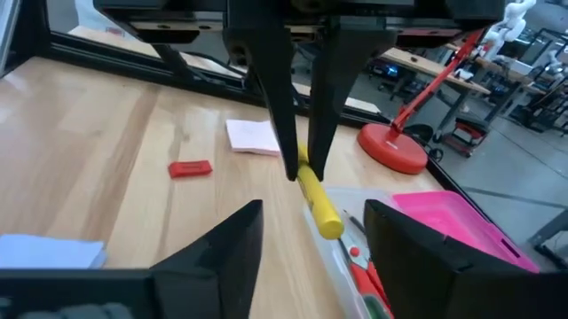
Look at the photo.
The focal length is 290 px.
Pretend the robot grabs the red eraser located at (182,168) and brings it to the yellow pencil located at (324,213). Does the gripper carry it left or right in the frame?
right

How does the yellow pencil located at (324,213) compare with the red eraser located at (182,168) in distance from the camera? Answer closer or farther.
closer

